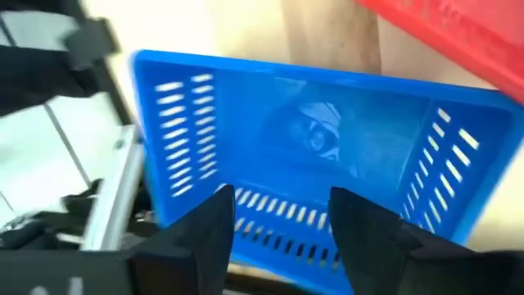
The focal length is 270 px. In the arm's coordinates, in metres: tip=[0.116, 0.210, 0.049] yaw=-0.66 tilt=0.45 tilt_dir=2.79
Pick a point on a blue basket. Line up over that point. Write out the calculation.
Blue basket: at (284, 130)
Where the gripper would land: (324, 134)
Gap right in the picture: about -0.025 m
Gap up in the picture: about -0.002 m
Picture right, in the arm's axes = (cos(yaw), sin(yaw)) = (cos(-0.66), sin(-0.66)) = (0.790, -0.613)
Picture up, in the arm's axes = (-sin(yaw), cos(yaw)) = (0.613, 0.790)
Move = gap right * picture right + gap up * picture up = -0.025 * (0.790, -0.613) + (-0.002) * (0.613, 0.790) = (-0.021, 0.014) m
Target = tip + move = (0.116, 0.210) + (-0.021, 0.014) = (0.095, 0.224) m
Length of the move = sqrt((-0.021)^2 + 0.014^2) = 0.025 m
Lined up already (within 0.02 m)? 0.025 >= 0.02, so no
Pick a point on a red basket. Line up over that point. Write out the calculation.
Red basket: at (472, 33)
Where the gripper would land: (324, 134)
Gap right in the picture: about 0.048 m
Gap up in the picture: about 0.062 m
Picture right, in the arm's axes = (cos(yaw), sin(yaw)) = (cos(-0.66), sin(-0.66)) = (0.790, -0.613)
Picture up, in the arm's axes = (-sin(yaw), cos(yaw)) = (0.613, 0.790)
Move = gap right * picture right + gap up * picture up = 0.048 * (0.790, -0.613) + 0.062 * (0.613, 0.790) = (0.076, 0.020) m
Target = tip + move = (0.116, 0.210) + (0.076, 0.020) = (0.192, 0.230) m
Length of the move = sqrt(0.076^2 + 0.020^2) = 0.079 m
Lined up already (within 0.02 m)? 0.079 >= 0.02, so no
